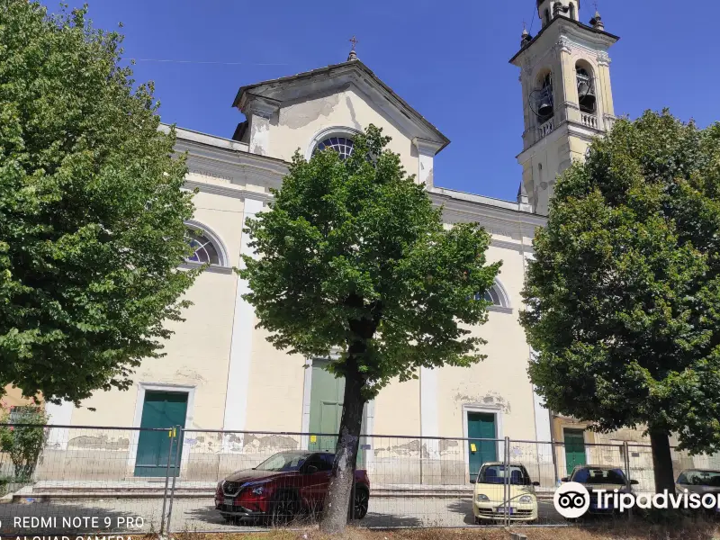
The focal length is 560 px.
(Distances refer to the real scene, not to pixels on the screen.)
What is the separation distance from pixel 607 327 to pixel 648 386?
1394 millimetres

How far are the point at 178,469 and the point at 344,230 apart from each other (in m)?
5.52

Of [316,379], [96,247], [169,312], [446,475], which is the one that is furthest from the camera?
[316,379]

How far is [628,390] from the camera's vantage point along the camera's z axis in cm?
1036

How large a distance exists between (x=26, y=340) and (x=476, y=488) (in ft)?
29.6

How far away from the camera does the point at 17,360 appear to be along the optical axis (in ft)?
21.8

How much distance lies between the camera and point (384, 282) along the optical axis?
930cm

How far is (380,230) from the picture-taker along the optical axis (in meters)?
9.37

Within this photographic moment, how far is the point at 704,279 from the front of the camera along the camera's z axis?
1070 centimetres

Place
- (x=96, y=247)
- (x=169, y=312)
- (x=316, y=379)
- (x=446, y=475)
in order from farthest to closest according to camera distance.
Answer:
1. (x=316, y=379)
2. (x=446, y=475)
3. (x=169, y=312)
4. (x=96, y=247)

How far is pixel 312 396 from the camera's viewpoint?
1649 centimetres

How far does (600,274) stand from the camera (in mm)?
10969

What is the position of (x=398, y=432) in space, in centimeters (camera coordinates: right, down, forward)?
(117, 498, 1712)

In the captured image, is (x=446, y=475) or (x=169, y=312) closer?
(x=169, y=312)

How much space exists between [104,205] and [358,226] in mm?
3963

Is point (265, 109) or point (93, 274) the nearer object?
point (93, 274)

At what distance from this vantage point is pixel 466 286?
9453mm

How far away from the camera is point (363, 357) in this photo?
963 centimetres

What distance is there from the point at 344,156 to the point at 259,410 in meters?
8.86

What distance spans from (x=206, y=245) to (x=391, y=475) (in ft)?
27.2

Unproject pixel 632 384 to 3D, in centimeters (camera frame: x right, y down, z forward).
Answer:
(505, 213, 1044)

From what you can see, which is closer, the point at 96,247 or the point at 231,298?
the point at 96,247

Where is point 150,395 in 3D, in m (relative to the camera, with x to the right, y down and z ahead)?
(-5.54, 3.32, 14.67)
